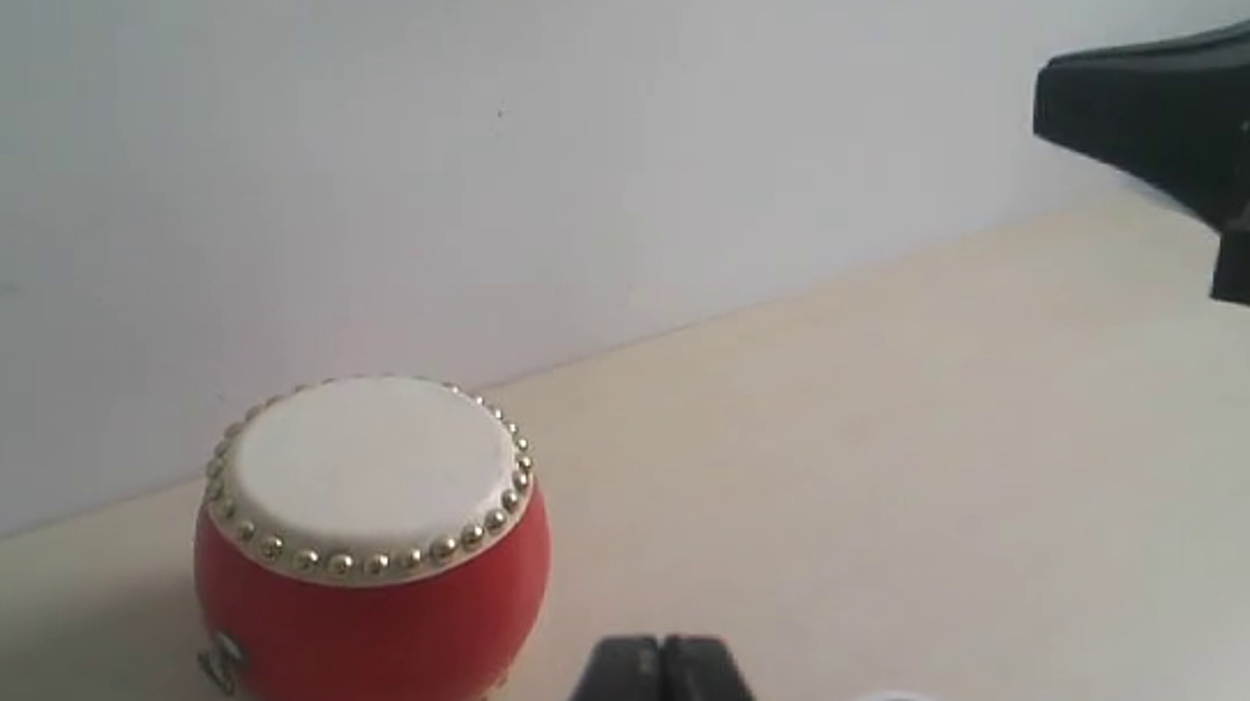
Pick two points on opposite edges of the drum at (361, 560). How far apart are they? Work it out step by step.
Physical size ≈ 13.5 cm
Opposite edges: (194, 560), (550, 560)
Size in the image = 550 - 194 = 356 px
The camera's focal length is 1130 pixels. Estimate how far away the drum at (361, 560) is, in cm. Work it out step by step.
Depth = focal length · physical size / size in the image = 1130 · 13.5 / 356 = 42.9 cm
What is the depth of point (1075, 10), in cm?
84.0
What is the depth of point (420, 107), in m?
0.555
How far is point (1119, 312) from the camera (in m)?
0.839
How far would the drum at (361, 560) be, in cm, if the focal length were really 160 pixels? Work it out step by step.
Depth = focal length · physical size / size in the image = 160 · 13.5 / 356 = 6.1 cm
